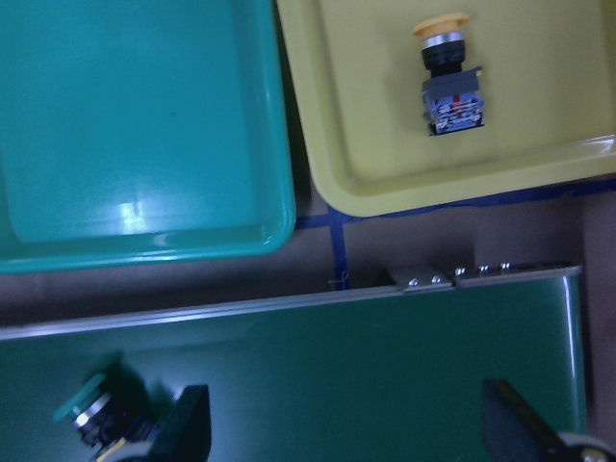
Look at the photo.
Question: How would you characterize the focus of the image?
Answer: Somewhat soft and blurry.

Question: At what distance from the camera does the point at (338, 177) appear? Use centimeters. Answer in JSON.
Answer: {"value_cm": 31.9}

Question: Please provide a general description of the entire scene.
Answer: The photo looks down on several shallow, tray-like containers, including a teal one, a pale yellow one and a dark green one. A small component with an orange cap and a dark body lies in the yellow container, and a similar component with a green cap lies in the dark green one. Dark gripper parts are visible along the lower edge, and blue strips mark the surface between the containers.

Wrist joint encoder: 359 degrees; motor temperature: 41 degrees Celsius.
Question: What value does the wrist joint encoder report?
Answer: 359 degrees.

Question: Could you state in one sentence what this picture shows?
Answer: The picture shows a wrist-camera or gripper view of colored trays, two of which hold small push-button-like components.

